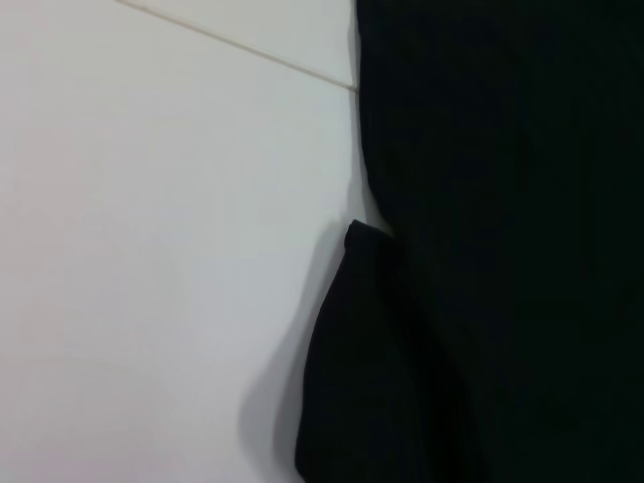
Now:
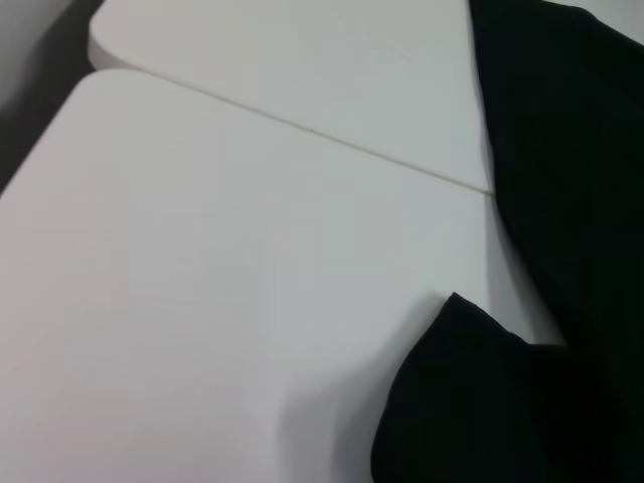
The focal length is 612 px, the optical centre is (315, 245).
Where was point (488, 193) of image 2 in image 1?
[352, 88]
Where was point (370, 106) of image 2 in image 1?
out of view
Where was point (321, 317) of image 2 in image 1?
[142, 221]
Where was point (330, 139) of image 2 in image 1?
[171, 22]
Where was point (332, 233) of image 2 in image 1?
[164, 128]
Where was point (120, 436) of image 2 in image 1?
out of view
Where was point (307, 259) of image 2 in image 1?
[130, 156]
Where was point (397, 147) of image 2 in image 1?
[253, 35]
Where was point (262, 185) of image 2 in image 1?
[78, 71]
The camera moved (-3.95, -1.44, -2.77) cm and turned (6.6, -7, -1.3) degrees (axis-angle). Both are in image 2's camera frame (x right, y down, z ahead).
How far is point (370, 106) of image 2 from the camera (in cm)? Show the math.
Match in image 1: out of view, so can't triangulate
Depth by eye ≈ 38.9 cm
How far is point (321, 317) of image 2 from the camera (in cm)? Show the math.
Match in image 1: (142, 221)
Lens distortion: small
Corrected for the turn = (142, 221) rotated by (-6.6, 7, 1.3) degrees = (220, 288)
Parallax in x = 220 - 321 = -101 px
Pixels from centre = 220 - 315 = -95 px
Depth = (focal length * move right - pixels from centre * move ahead) / parallax = (612 * (-3.95) - (-95) * (-2.77)) / (-101) = (-2417.4 - 263.15) / (-101) = -2680.55 / (-101) = 26.5 cm
